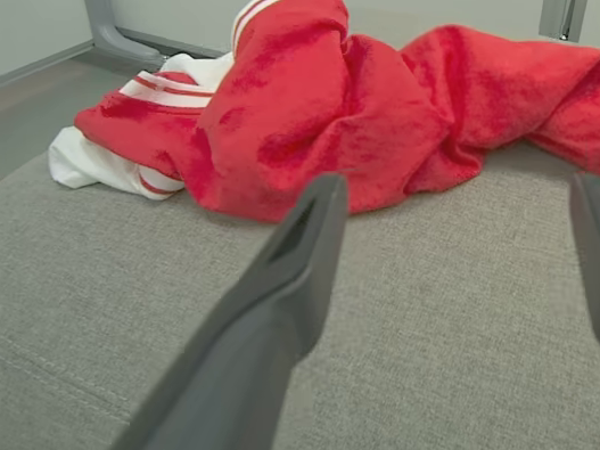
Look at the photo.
> When you look at this picture and think about how far things are from the camera, which would you say is nearer, point [297, 446] or point [33, 66]?
a. point [33, 66] b. point [297, 446]
b.
> distance from camera to point [174, 276]?
a. 0.174 m b. 0.308 m
b.
> the camera and point [71, 89] more than 0.7 m apart?
a. No b. Yes
b.
> How far from point [71, 89] is point [297, 446]?
a. 1.624 m b. 1.097 m c. 2.403 m
b.
> Farther one, point [48, 54] or point [181, 225]?
a. point [181, 225] b. point [48, 54]
b.
